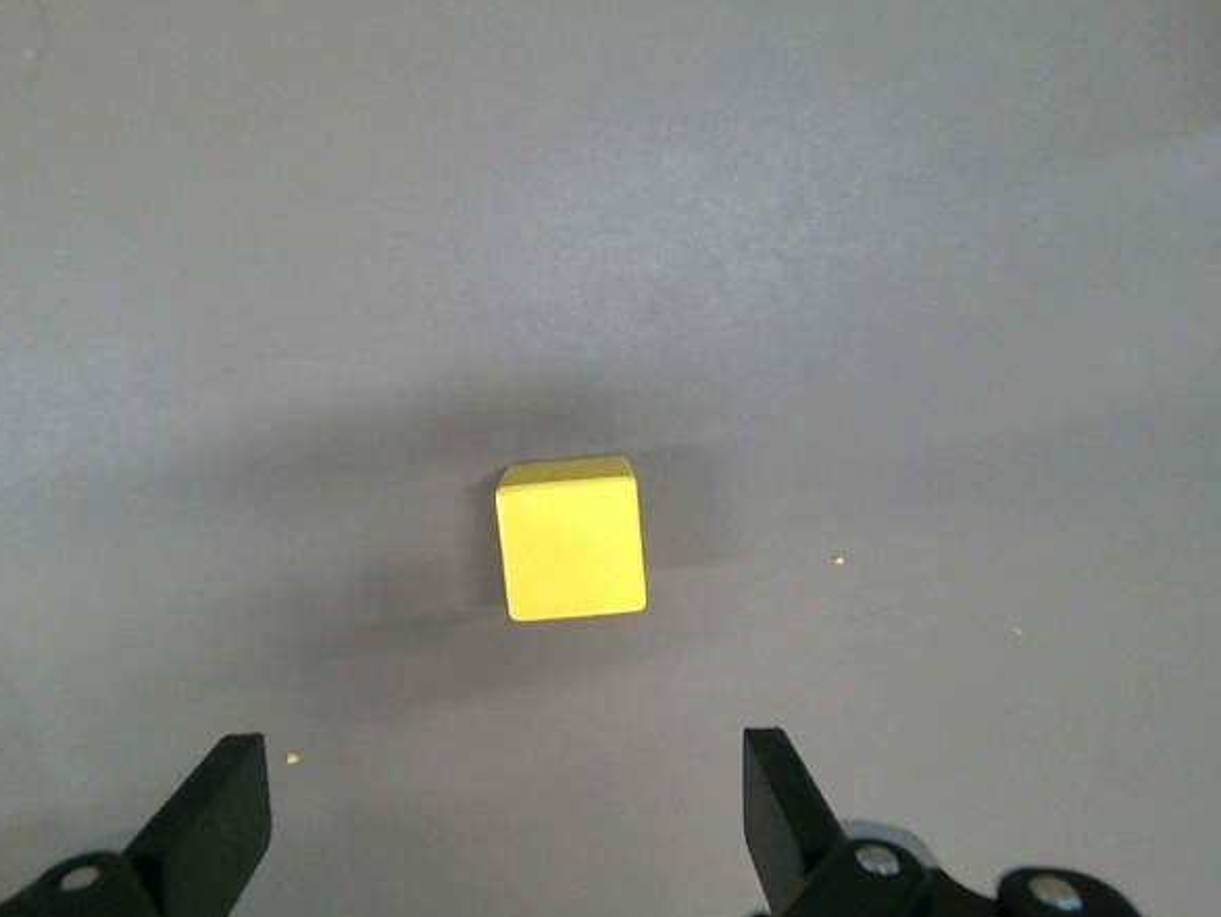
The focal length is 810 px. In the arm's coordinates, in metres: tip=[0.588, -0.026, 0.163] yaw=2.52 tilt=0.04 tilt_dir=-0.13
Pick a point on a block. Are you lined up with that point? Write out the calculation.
Block: pixel (569, 540)
Spot straight below the gripper: (537, 574)
Error right in the image ≈ 0.011 m
Error up in the image ≈ 0.013 m
Image right, in the arm's axes = (cos(yaw), sin(yaw)) = (cos(2.52), sin(2.52)) = (-0.813, 0.582)
Image up, in the arm's axes = (-sin(yaw), cos(yaw)) = (-0.582, -0.813)
Move = error right × image right + error up × image up = 0.011 × (-0.813, 0.582) + 0.013 × (-0.582, -0.813) = (-0.017, -0.004) m
Target = tip + move = (0.588, -0.026) + (-0.017, -0.004) = (0.571, -0.030) m
Length of the move = √((-0.017)² + (-0.004)²) = 0.017 m
Lined up (within 0.02 m)? 0.017 < 0.02, so yes
